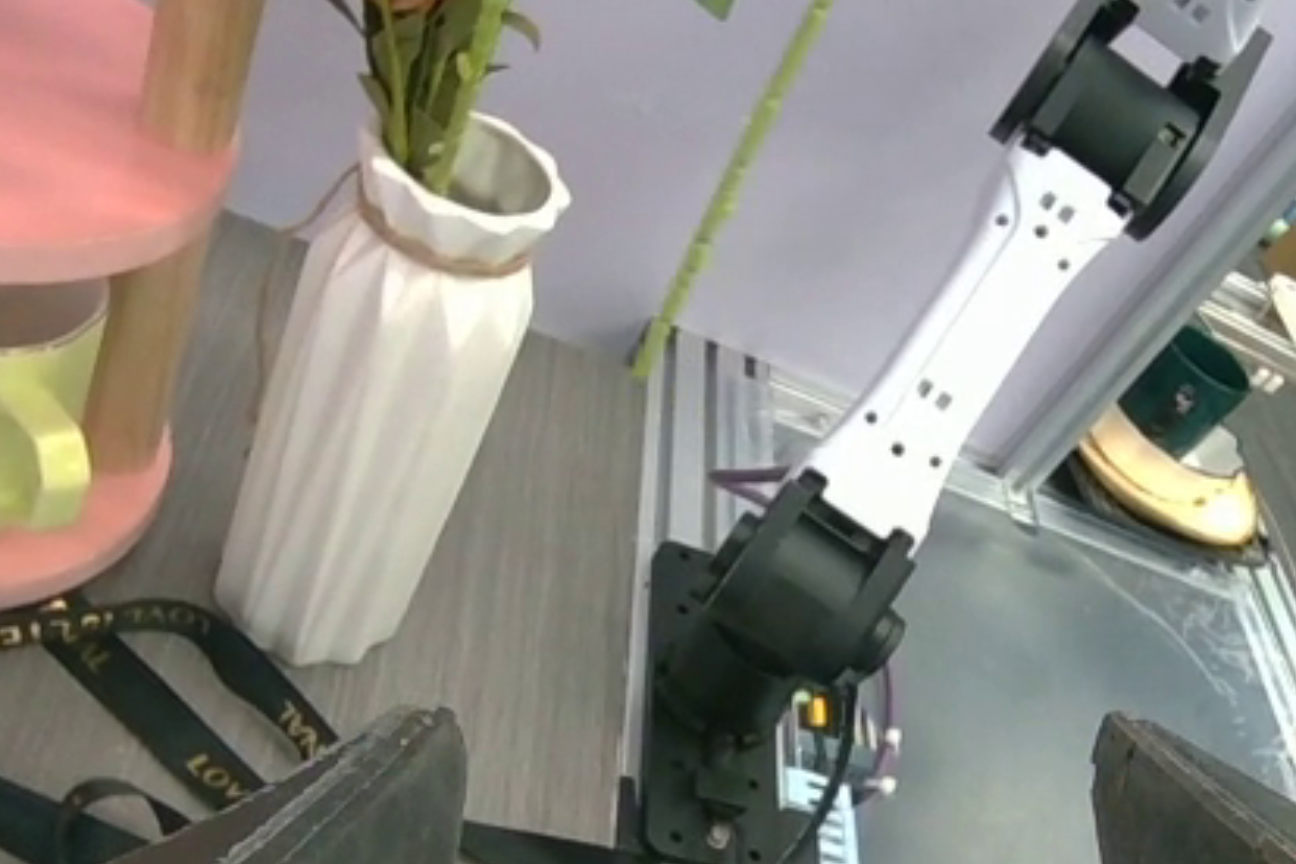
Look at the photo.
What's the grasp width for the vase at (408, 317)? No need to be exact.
8 centimeters
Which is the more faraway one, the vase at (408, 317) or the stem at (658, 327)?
the stem
